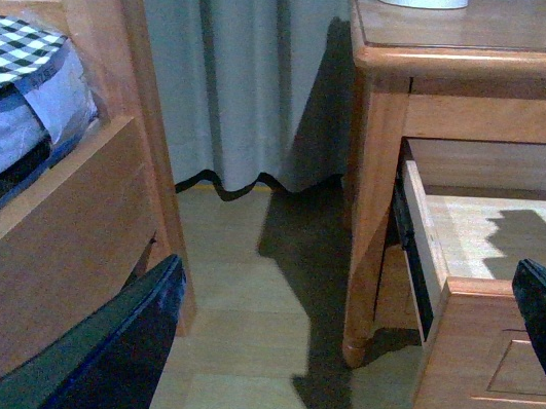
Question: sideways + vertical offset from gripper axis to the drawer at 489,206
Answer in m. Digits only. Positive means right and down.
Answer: 0.184, 0.167

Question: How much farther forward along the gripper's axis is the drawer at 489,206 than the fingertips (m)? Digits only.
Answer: 0.291

